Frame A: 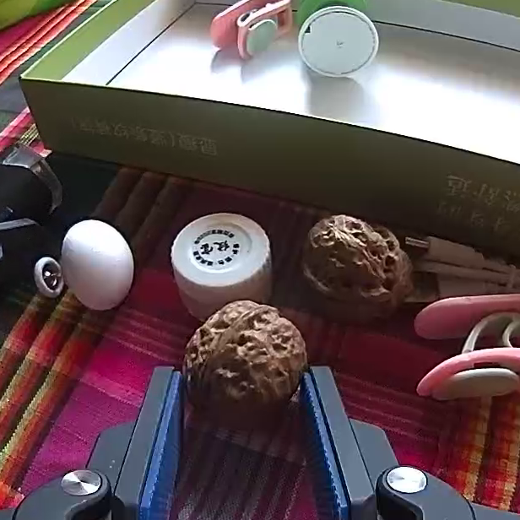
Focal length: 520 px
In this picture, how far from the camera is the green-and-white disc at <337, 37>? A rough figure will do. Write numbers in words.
twenty centimetres

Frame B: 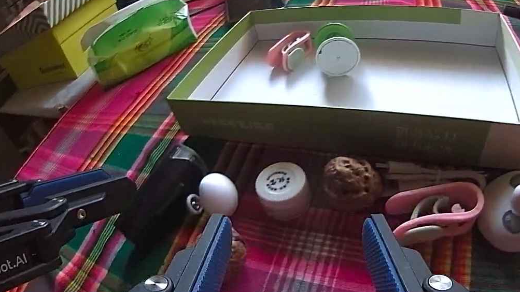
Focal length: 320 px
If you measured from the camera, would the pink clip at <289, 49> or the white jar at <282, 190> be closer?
the white jar

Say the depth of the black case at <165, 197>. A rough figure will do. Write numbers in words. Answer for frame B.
seventeen centimetres

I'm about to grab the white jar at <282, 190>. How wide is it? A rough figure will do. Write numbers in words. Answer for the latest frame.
three centimetres

